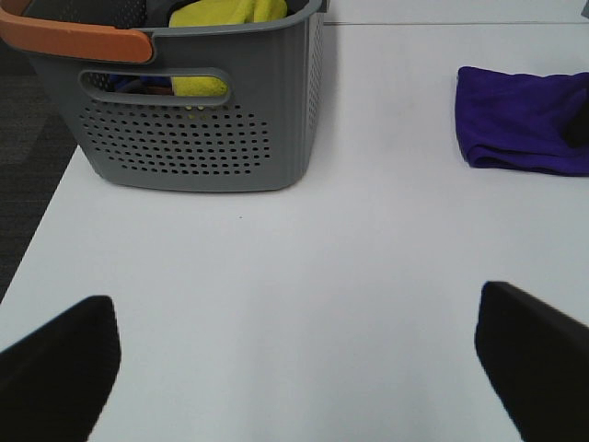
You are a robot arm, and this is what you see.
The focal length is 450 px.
i need the depth for point (411, 384)
In cm, please.
34.9
i need the depth for point (334, 185)
In cm, please.
47.9
i need the depth for point (402, 221)
In cm, please.
44.7
i need the depth for point (327, 28)
In cm, please.
67.6
